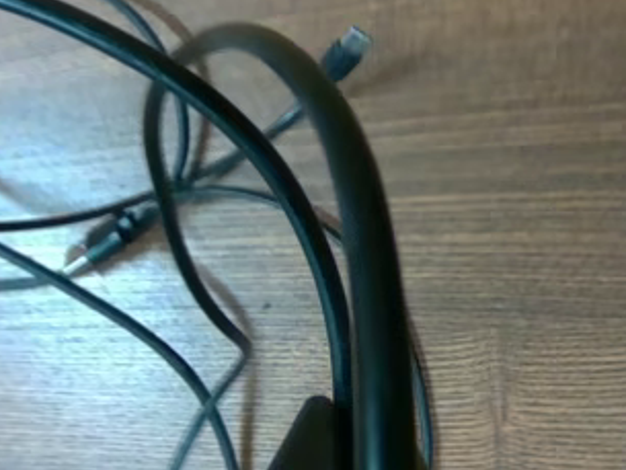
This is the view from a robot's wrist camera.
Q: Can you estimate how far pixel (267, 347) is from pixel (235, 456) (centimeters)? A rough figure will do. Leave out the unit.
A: 4
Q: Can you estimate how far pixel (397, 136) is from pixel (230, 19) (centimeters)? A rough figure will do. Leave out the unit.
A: 8
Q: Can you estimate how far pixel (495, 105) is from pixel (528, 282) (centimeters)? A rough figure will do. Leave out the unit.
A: 6
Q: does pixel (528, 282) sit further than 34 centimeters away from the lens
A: Nope
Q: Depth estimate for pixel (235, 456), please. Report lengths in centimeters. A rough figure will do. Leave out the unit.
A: 24
